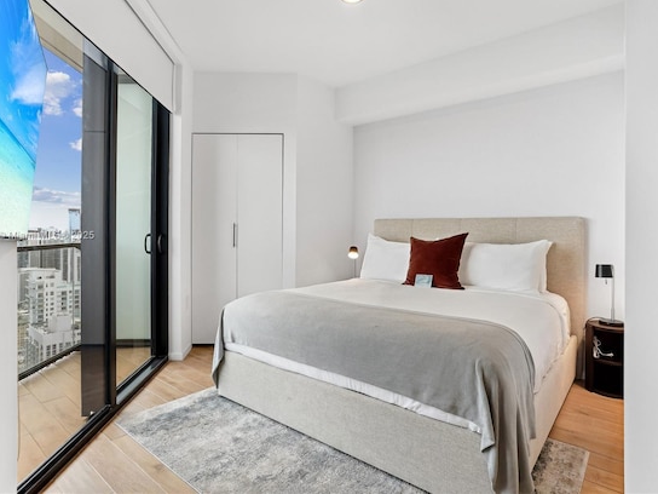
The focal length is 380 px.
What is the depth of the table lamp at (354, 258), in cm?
397.9
